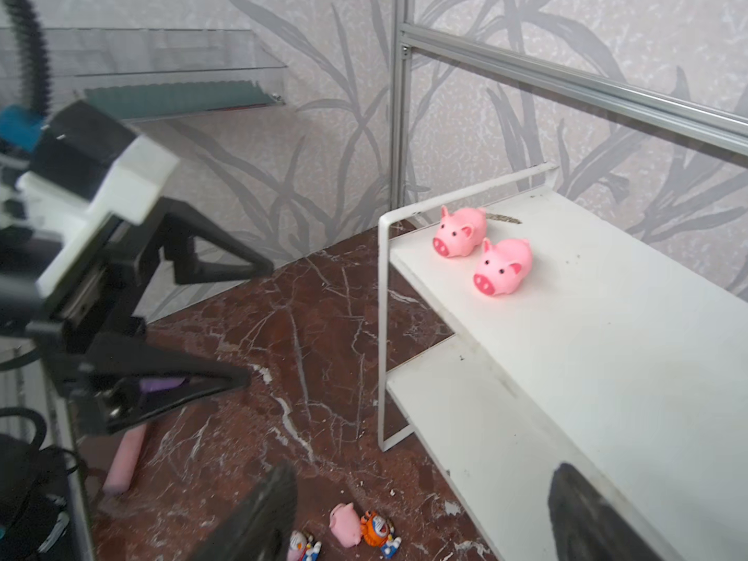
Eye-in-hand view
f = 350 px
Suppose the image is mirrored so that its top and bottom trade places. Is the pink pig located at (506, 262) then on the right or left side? Right.
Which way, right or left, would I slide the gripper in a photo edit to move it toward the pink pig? Right.
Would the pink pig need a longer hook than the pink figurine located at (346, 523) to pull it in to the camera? No.
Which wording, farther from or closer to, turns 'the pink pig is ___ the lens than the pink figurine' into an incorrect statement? Farther from.
